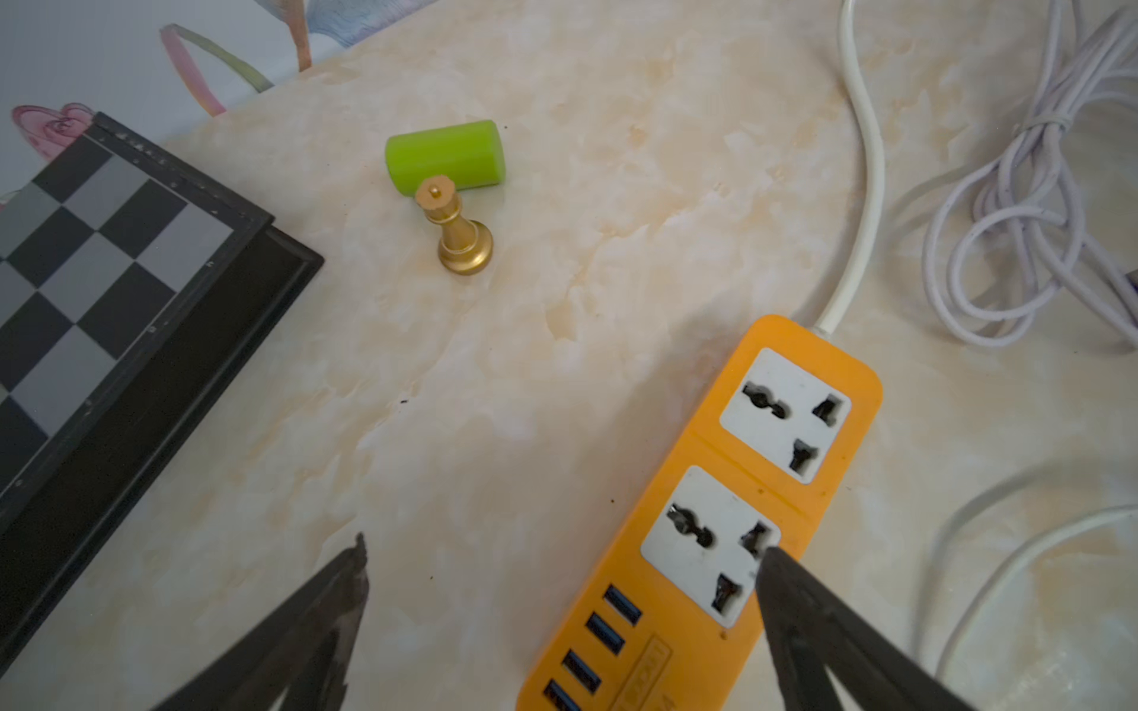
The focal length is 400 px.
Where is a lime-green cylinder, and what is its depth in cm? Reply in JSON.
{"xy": [456, 151], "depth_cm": 20.3}
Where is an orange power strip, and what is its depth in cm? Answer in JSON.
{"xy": [661, 628], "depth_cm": 12.7}
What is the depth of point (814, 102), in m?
0.219
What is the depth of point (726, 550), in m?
0.131
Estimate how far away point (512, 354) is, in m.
0.193
